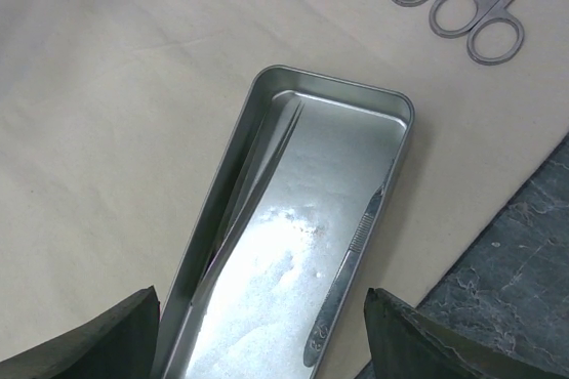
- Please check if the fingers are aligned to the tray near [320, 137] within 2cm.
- no
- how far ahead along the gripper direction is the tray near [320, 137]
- 12.7cm
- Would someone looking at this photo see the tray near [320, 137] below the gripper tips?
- no
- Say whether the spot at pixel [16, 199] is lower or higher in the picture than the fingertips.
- higher
